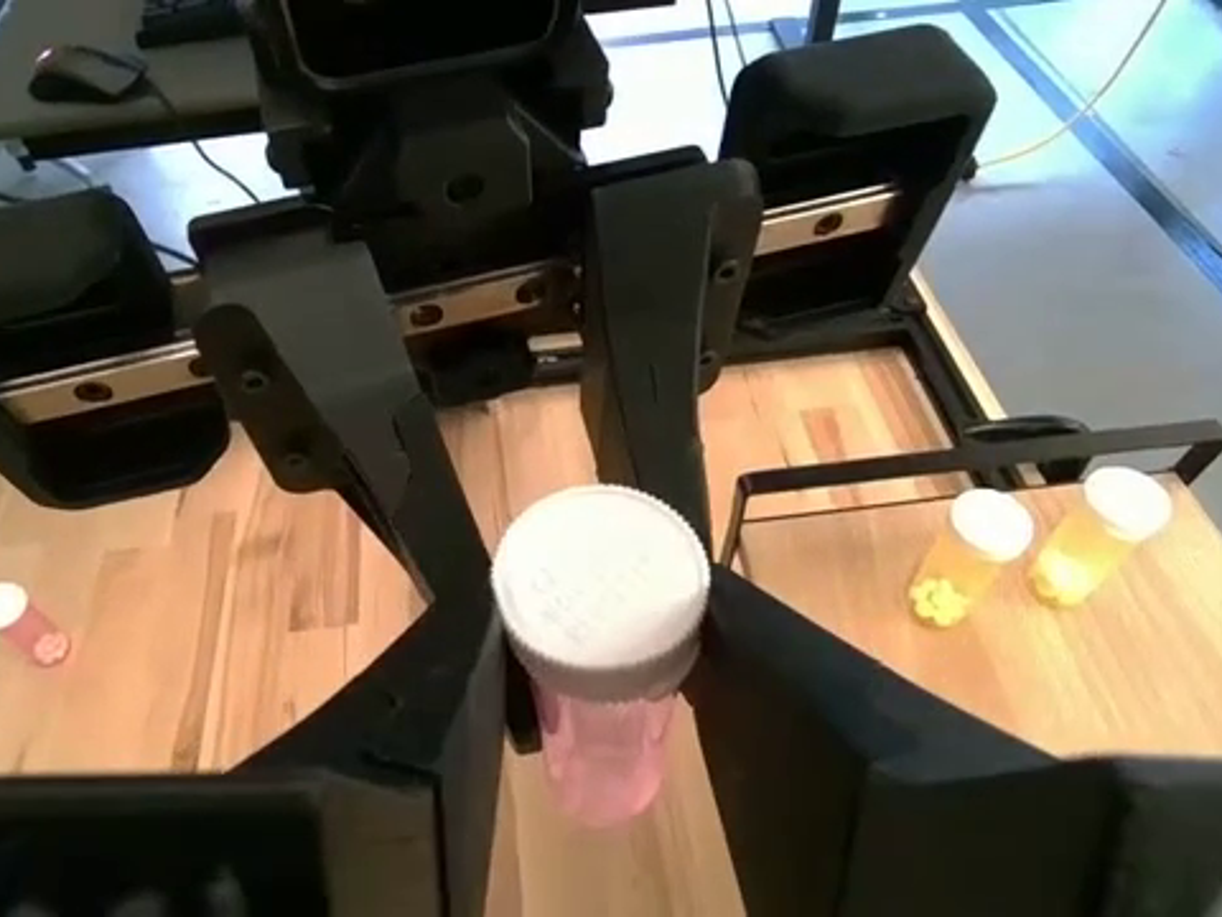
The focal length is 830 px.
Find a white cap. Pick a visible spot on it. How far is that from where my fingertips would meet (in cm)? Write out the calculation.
Where the fingertips would meet: pixel (602, 599), depth ~ 10.9 cm
White cap: pixel (599, 574), depth ~ 9.8 cm
Ahead = object depth - fingertip depth = 9.8 - 10.9 = -1.1 cm
Right of the fingertips ~ -0.1 cm
Down from the fingertips ~ -0.5 cm
Distance = sqrt(ahead**2 + right**2 + down**2) = sqrt((-1.1)**2 + (-0.1)**2 + (-0.5)**2) = 1.2 cm
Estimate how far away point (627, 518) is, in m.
0.102
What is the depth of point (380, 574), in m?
0.525
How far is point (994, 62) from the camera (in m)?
2.407
